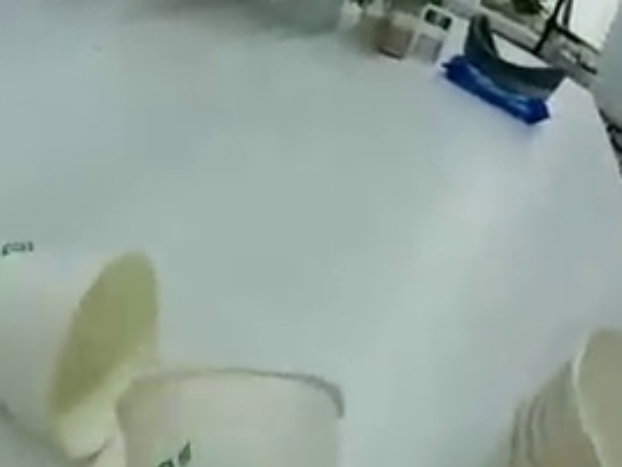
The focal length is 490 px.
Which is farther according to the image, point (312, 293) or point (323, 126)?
point (323, 126)

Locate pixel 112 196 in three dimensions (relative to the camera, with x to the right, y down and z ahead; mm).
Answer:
(-115, -26, 276)

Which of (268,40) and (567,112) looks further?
(567,112)

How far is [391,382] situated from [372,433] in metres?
0.032

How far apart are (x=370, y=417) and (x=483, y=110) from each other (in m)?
0.579

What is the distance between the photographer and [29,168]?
278 millimetres

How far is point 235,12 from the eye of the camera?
0.716 meters

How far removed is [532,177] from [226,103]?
0.342 meters

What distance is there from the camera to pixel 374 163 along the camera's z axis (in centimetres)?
40.1

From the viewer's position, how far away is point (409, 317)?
0.267 metres

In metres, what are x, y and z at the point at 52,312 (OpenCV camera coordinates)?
(-0.074, 0.020, 0.126)

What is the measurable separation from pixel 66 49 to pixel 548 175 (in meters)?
0.564

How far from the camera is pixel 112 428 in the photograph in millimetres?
162

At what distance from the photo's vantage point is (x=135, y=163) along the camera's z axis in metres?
0.308

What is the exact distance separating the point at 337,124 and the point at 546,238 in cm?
21.3

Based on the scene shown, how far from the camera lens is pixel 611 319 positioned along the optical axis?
35.5 centimetres

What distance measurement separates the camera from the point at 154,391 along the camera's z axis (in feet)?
0.353

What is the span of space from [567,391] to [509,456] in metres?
0.027

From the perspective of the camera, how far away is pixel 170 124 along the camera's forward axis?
36.3cm

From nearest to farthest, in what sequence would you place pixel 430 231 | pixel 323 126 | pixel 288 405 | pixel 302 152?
pixel 288 405 → pixel 430 231 → pixel 302 152 → pixel 323 126

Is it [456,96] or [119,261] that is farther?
[456,96]

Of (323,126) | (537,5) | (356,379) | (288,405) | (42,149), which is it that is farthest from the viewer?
(537,5)

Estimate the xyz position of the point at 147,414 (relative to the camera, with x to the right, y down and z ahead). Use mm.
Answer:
(-39, 42, 106)
